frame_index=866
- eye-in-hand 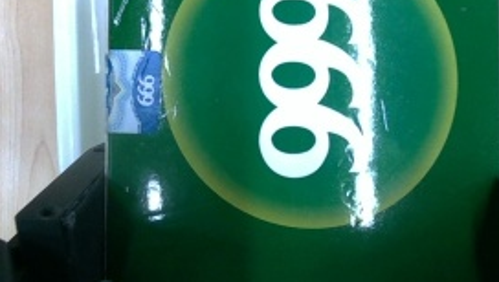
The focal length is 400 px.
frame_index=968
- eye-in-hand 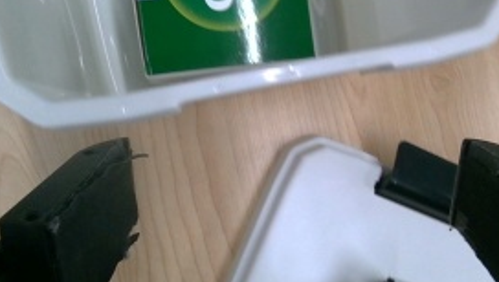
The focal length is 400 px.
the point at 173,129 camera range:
248mm
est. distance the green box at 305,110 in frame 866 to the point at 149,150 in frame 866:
31mm
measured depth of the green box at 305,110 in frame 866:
77mm
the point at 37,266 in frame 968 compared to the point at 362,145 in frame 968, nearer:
The point at 37,266 in frame 968
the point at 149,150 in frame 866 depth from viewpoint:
77mm
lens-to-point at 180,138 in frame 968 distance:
249mm
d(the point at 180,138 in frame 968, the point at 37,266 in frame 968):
186mm
